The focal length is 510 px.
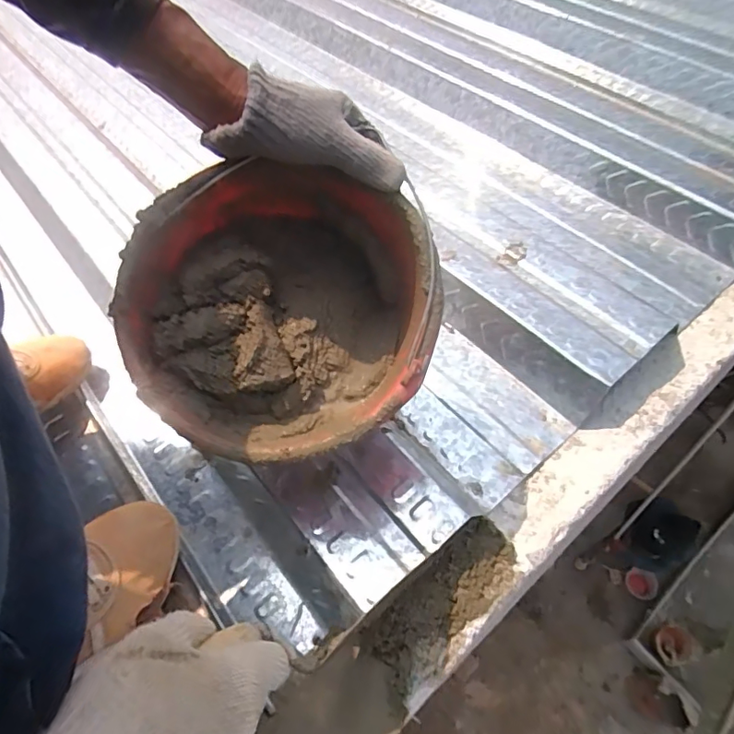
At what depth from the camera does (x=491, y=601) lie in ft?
1.52

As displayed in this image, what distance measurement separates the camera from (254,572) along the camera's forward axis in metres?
0.49

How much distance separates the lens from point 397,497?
47.5 centimetres

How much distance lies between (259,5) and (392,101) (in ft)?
1.58

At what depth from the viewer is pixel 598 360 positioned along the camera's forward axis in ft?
1.80

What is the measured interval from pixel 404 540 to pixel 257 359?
20.9 centimetres

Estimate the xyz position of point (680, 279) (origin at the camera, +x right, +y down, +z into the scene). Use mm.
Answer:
(404, -112, 659)

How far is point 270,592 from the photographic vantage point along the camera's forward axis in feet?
1.59

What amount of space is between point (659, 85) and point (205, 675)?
1084 mm

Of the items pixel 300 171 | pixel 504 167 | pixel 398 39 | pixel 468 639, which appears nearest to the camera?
pixel 300 171

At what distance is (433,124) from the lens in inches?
35.81

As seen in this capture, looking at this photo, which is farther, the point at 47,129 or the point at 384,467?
the point at 47,129

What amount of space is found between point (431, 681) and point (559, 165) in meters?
0.72

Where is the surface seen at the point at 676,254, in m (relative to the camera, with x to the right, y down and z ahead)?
(0.414, -0.150, 0.686)

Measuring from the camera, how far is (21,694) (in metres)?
0.30

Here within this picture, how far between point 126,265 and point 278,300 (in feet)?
0.40

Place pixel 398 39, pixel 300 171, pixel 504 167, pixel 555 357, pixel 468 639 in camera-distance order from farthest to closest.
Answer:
pixel 398 39 → pixel 504 167 → pixel 555 357 → pixel 468 639 → pixel 300 171

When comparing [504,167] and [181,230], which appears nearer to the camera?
[181,230]

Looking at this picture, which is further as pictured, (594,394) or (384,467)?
(594,394)

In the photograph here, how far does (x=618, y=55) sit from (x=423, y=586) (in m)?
1.00

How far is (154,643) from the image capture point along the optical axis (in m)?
0.30

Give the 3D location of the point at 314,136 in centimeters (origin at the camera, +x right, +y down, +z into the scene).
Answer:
(-3.7, -16.3, 36.2)

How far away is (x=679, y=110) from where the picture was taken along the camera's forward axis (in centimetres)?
87.8
